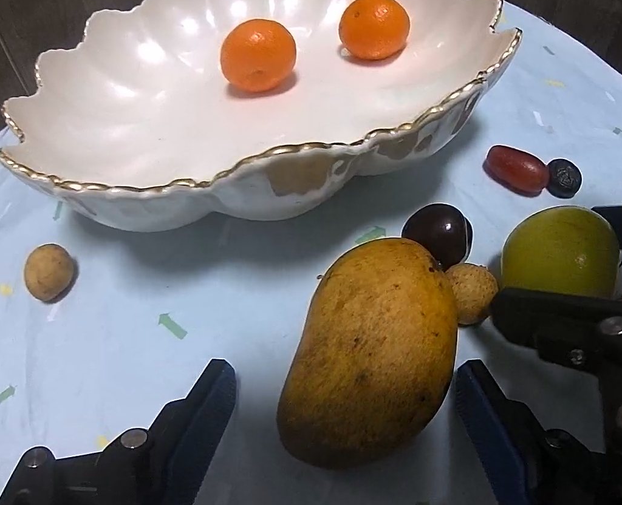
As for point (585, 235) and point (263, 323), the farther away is point (263, 323).
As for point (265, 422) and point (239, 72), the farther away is point (239, 72).
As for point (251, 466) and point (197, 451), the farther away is point (251, 466).
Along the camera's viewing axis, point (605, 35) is 28.4 cm out.
